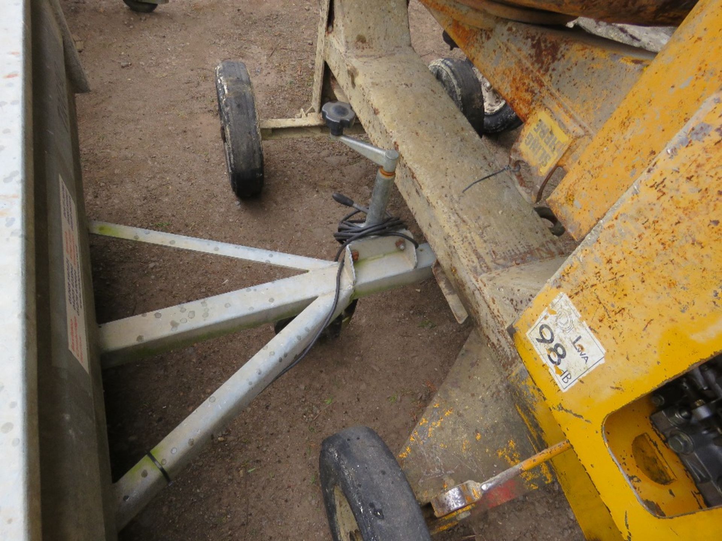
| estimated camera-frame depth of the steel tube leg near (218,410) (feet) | 4.0 |
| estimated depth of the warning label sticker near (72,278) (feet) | 3.4 |
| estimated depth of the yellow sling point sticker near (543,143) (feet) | 4.0 |
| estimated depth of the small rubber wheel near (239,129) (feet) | 6.0 |
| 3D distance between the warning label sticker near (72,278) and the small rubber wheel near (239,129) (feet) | 3.0 |
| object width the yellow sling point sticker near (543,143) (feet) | 0.4 |
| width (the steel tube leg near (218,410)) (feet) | 0.2 |
